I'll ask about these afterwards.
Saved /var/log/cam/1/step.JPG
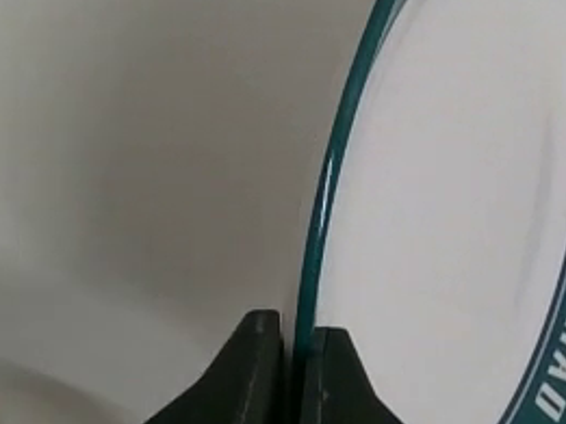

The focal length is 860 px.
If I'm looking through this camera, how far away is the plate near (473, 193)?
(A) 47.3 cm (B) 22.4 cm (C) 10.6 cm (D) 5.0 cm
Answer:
(B) 22.4 cm
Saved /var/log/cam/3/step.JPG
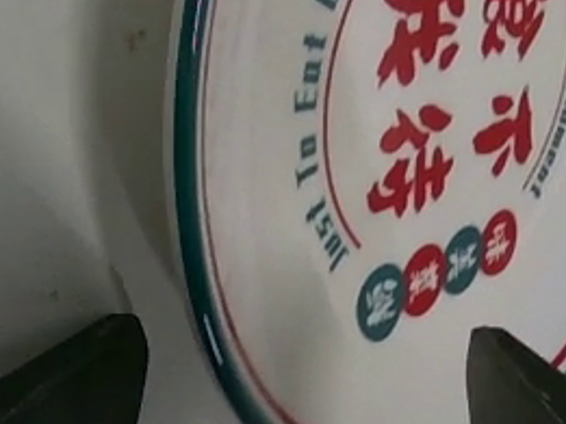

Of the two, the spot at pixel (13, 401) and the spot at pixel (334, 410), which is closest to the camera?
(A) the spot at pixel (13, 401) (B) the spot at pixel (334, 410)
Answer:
(A) the spot at pixel (13, 401)
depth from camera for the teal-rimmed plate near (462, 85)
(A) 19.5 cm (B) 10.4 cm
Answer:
(A) 19.5 cm
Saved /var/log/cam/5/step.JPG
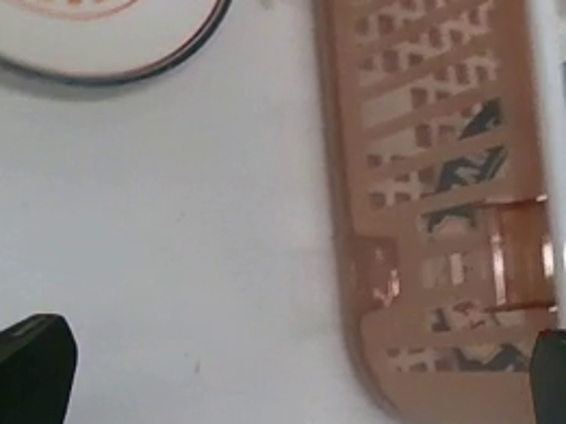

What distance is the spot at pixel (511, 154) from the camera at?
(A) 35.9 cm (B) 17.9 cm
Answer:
(A) 35.9 cm
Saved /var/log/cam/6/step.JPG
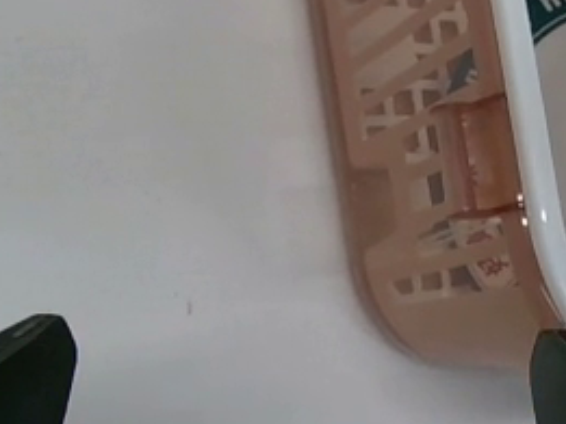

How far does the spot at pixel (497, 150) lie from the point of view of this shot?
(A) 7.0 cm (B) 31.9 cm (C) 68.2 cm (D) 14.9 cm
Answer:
(B) 31.9 cm
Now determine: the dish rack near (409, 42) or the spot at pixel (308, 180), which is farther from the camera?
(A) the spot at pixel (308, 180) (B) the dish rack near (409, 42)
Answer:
(A) the spot at pixel (308, 180)
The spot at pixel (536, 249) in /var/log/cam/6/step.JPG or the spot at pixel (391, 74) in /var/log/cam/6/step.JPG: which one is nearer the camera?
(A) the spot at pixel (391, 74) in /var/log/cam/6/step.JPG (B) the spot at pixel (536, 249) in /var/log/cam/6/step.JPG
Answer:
(B) the spot at pixel (536, 249) in /var/log/cam/6/step.JPG
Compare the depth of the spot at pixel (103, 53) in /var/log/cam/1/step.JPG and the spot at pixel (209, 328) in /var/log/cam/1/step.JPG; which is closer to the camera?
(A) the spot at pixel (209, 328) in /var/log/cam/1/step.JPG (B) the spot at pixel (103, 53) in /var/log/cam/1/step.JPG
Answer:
(B) the spot at pixel (103, 53) in /var/log/cam/1/step.JPG
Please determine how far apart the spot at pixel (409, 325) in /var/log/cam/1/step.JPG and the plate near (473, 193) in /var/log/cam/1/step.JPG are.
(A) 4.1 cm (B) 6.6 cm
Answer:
(A) 4.1 cm
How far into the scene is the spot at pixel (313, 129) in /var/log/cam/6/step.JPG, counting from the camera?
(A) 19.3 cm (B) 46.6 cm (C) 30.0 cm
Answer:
(B) 46.6 cm
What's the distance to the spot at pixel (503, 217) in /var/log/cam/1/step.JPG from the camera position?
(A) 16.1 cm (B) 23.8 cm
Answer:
(B) 23.8 cm
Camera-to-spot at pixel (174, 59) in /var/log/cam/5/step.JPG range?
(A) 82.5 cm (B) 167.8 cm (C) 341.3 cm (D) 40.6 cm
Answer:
(D) 40.6 cm
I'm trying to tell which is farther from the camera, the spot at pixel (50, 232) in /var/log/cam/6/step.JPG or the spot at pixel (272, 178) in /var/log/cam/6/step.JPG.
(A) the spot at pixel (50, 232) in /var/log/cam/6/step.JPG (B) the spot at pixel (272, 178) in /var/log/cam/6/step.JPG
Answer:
(B) the spot at pixel (272, 178) in /var/log/cam/6/step.JPG
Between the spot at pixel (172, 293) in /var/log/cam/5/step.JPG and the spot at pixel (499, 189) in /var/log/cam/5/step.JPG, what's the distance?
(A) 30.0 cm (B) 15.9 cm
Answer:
(B) 15.9 cm
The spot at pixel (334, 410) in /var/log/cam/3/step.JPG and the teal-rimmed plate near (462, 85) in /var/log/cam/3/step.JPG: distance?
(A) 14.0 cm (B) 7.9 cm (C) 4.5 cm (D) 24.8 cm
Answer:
(B) 7.9 cm
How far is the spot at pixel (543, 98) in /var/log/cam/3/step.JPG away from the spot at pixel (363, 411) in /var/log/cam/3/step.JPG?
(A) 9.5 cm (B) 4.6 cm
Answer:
(A) 9.5 cm
